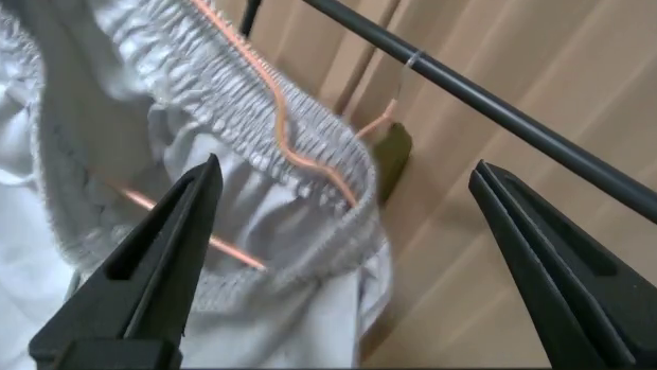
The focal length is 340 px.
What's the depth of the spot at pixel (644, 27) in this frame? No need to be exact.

0.40 m

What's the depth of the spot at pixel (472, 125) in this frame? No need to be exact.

0.54 m

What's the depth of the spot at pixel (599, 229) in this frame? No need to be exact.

0.50 m

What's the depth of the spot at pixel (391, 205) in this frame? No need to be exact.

0.67 m

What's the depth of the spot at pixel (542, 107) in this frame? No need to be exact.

0.48 m

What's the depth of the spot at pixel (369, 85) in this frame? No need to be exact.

0.60 m

